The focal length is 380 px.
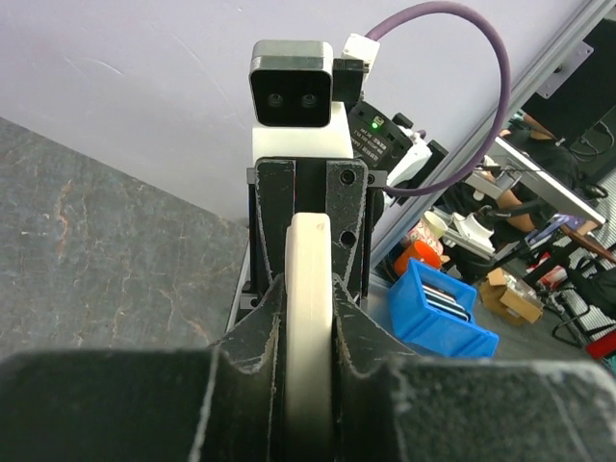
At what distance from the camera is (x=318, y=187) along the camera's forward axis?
8.23 inches

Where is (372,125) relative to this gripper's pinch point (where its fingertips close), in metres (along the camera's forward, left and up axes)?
(0.124, -0.044, 0.096)

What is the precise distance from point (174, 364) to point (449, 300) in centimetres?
91.5

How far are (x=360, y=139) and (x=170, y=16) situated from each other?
52.6 cm

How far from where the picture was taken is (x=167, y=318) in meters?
0.564

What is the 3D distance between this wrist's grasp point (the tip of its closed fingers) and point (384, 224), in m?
0.724

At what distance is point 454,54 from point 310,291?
682 millimetres

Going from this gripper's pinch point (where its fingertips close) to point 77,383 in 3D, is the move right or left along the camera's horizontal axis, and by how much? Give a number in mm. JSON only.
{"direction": "left", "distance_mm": 19}

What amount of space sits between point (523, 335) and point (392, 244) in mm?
2322

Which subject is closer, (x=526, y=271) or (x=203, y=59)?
(x=203, y=59)

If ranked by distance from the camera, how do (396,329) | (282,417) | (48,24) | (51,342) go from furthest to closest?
(396,329), (48,24), (51,342), (282,417)

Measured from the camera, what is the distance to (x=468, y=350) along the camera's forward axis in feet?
2.707

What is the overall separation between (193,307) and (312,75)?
499mm

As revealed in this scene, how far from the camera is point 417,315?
76.2cm

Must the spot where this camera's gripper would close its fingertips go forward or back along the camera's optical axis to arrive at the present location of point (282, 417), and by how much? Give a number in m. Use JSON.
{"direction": "back", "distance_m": 0.066}

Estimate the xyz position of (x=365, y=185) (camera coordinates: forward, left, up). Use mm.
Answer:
(197, -27, 25)

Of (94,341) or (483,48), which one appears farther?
(483,48)

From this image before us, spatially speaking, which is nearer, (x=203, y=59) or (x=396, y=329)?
(x=203, y=59)

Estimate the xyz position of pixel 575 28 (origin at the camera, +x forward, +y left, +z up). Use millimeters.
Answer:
(620, -434, 339)

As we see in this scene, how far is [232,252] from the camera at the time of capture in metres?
0.741

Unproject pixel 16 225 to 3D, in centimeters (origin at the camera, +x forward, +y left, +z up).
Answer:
(54.2, 43.2, 1.0)

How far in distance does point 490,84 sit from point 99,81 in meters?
0.709

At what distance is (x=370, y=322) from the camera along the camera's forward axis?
9.6cm

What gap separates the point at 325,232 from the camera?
0.115 meters

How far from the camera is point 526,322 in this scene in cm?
281.7

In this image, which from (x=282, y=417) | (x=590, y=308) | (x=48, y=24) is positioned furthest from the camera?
(x=590, y=308)

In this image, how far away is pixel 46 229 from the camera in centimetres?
56.3
